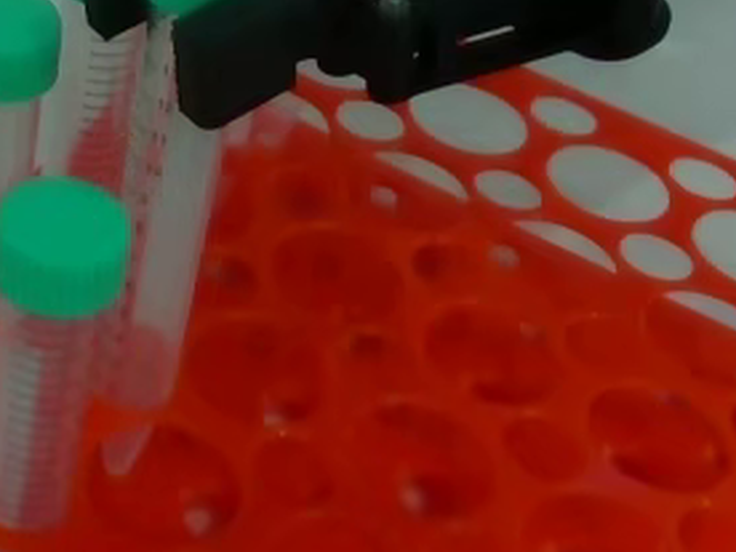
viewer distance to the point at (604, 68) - 51.3 cm
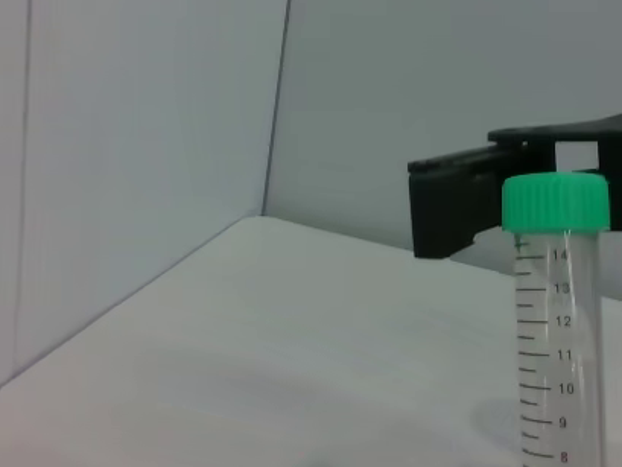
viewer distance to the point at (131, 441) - 51.1 cm
